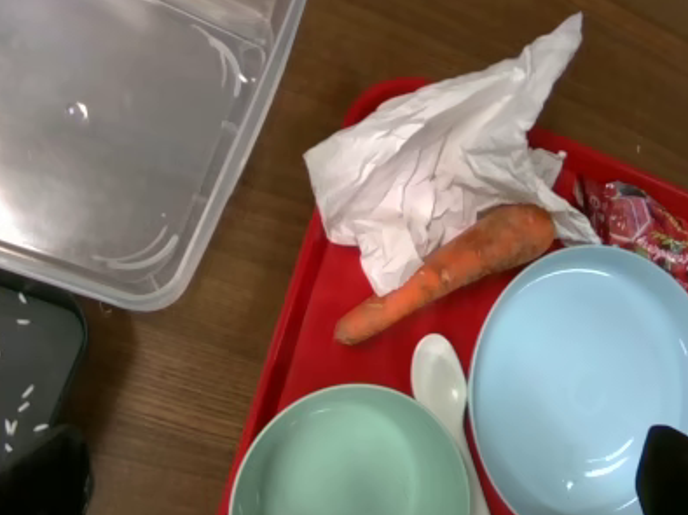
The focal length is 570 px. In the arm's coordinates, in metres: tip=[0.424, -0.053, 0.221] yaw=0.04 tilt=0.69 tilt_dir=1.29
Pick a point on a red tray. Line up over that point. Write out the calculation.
Red tray: at (311, 365)
Going straight down, the gripper lands at: (261, 391)
Gap right in the image ≈ 0.028 m
Gap up in the image ≈ 0.014 m
Image right, in the arm's axes = (cos(yaw), sin(yaw)) = (cos(0.04), sin(0.04)) = (0.999, 0.040)
Image up, in the arm's axes = (-sin(yaw), cos(yaw)) = (-0.040, 0.999)
Move = gap right × image right + gap up × image up = 0.028 × (0.999, 0.040) + 0.014 × (-0.040, 0.999) = (0.027, 0.015) m
New position = tip + move = (0.424, -0.053) + (0.027, 0.015) = (0.451, -0.038) m
Length of the move = √(0.027² + 0.015²) = 0.031 m
Lined up before moving (within 0.02 m)? 0.031 ≥ 0.02, so no
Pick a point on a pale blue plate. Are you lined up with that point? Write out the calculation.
Pale blue plate: at (596, 357)
Going straight down, the gripper lands at: (261, 391)
Gap right in the image ≈ 0.215 m
Gap up in the image ≈ 0.021 m
Image right, in the arm's axes = (cos(yaw), sin(yaw)) = (cos(0.04), sin(0.04)) = (0.999, 0.040)
Image up, in the arm's axes = (-sin(yaw), cos(yaw)) = (-0.040, 0.999)
Move = gap right × image right + gap up × image up = 0.215 × (0.999, 0.040) + 0.021 × (-0.040, 0.999) = (0.214, 0.030) m
New position = tip + move = (0.424, -0.053) + (0.214, 0.030) = (0.638, -0.023) m
Length of the move = √(0.214² + 0.030²) = 0.216 m
Lined up (within 0.02 m)? 0.216 ≥ 0.02, so no
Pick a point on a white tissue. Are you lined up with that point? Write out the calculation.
White tissue: at (432, 161)
Going straight down, the gripper lands at: (261, 391)
Gap right in the image ≈ 0.090 m
Gap up in the image ≈ 0.131 m
Image right, in the arm's axes = (cos(yaw), sin(yaw)) = (cos(0.04), sin(0.04)) = (0.999, 0.040)
Image up, in the arm's axes = (-sin(yaw), cos(yaw)) = (-0.040, 0.999)
Move = gap right × image right + gap up × image up = 0.090 × (0.999, 0.040) + 0.131 × (-0.040, 0.999) = (0.085, 0.134) m
New position = tip + move = (0.424, -0.053) + (0.085, 0.134) = (0.509, 0.081) m
Length of the move = √(0.085² + 0.134²) = 0.159 m
Lined up (within 0.02 m)? 0.159 ≥ 0.02, so no
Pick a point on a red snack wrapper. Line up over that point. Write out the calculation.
Red snack wrapper: at (634, 222)
Going straight down, the gripper lands at: (261, 391)
Gap right in the image ≈ 0.246 m
Gap up in the image ≈ 0.112 m
Image right, in the arm's axes = (cos(yaw), sin(yaw)) = (cos(0.04), sin(0.04)) = (0.999, 0.040)
Image up, in the arm's axes = (-sin(yaw), cos(yaw)) = (-0.040, 0.999)
Move = gap right × image right + gap up × image up = 0.246 × (0.999, 0.040) + 0.112 × (-0.040, 0.999) = (0.241, 0.122) m
New position = tip + move = (0.424, -0.053) + (0.241, 0.122) = (0.665, 0.069) m
Length of the move = √(0.241² + 0.122²) = 0.270 m
Lined up before moving (within 0.02 m)? 0.270 ≥ 0.02, so no
